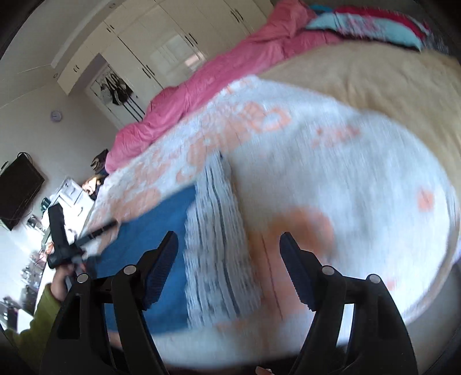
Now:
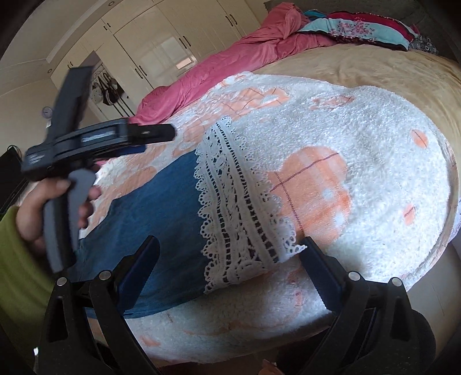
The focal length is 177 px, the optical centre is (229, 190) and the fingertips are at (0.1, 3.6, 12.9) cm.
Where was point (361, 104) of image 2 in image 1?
[367, 143]
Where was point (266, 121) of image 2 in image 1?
[264, 159]
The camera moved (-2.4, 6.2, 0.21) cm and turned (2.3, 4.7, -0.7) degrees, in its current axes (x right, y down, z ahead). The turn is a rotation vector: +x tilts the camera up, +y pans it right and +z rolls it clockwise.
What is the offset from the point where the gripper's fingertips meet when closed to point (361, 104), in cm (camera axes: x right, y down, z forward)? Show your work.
Match in image 1: (367, 143)
Lens distortion: too large to triangulate
Depth by eye ≈ 14.6 cm
Right of the camera ≈ 15.6 cm
Down from the camera ≈ -10.1 cm
From the fingertips = (right, down, depth) - fingertips = (15.6, -10.1, 14.6) - (0.1, 3.6, 12.9) = (15.5, -13.7, 1.7) cm
Between the fingers? no
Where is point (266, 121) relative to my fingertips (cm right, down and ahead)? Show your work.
Match in image 1: (264, 159)
Lens distortion: too large to triangulate
Depth by eye ≈ 23.2 cm
Right of the camera ≈ 5.1 cm
Down from the camera ≈ -9.6 cm
From the fingertips = (right, down, depth) - fingertips = (5.1, -9.6, 23.2) - (0.1, 3.6, 12.9) = (5.0, -13.2, 10.3) cm
Between the fingers? no
